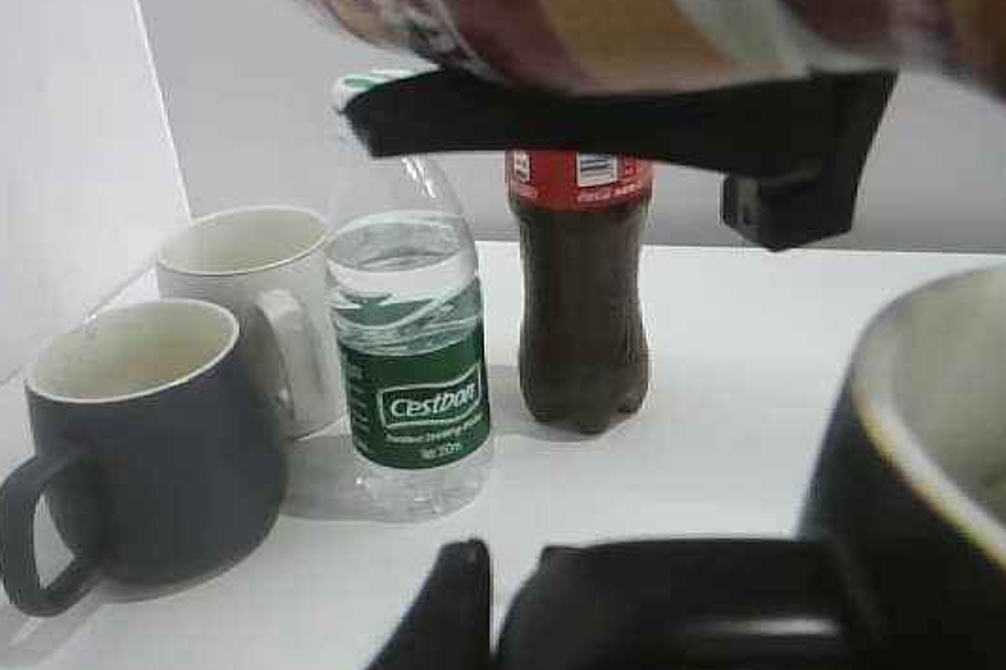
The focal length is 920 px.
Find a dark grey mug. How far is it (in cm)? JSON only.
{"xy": [144, 450], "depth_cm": 32.9}
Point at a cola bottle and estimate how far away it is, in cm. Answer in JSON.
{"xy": [581, 288], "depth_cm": 39.9}
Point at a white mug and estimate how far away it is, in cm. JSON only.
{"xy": [255, 300], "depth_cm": 40.6}
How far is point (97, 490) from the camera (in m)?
0.332
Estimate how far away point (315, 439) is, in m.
0.441
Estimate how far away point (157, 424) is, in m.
0.327
